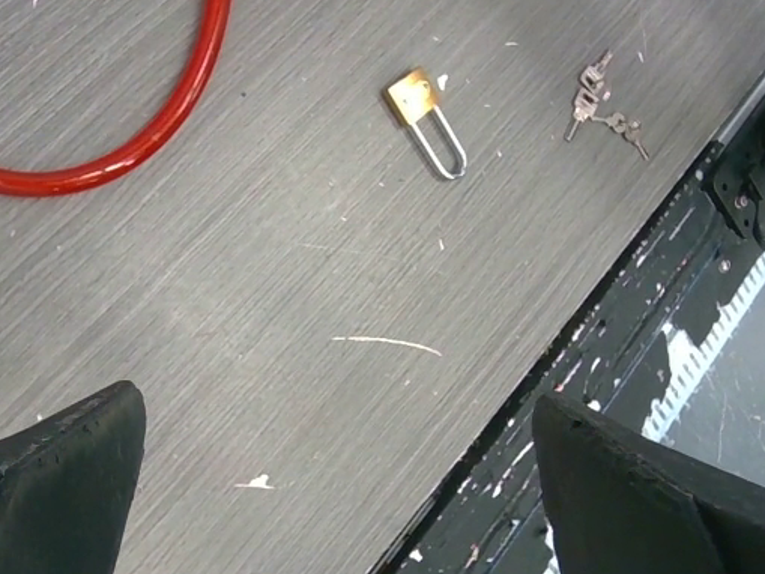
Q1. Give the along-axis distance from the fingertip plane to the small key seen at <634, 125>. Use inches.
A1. 14 in

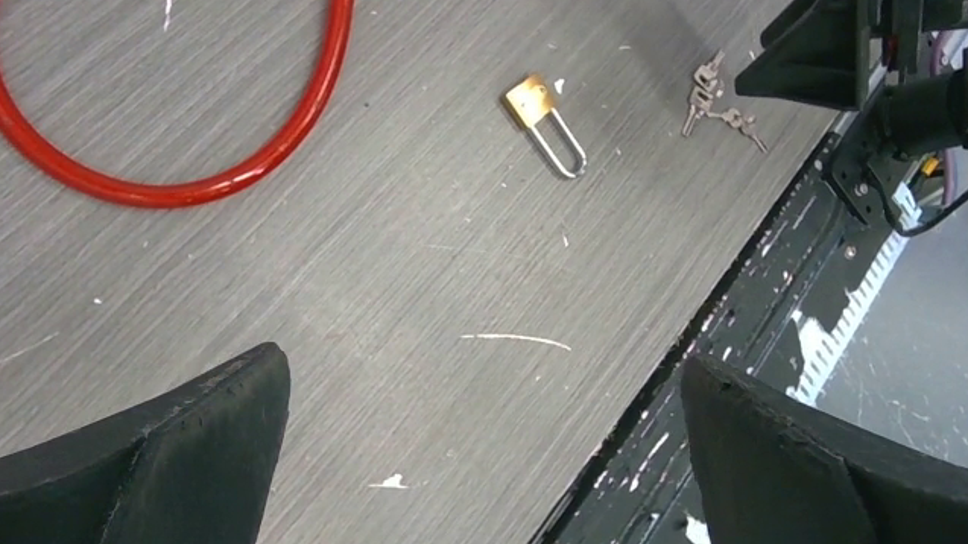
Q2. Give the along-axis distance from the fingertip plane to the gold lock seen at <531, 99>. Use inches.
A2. 11 in

